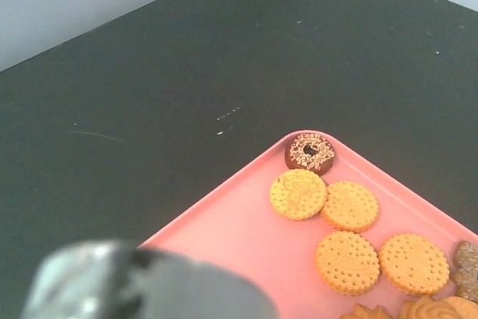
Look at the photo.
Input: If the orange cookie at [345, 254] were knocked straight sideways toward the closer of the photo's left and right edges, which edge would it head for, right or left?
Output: right
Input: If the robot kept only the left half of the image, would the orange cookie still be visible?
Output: no
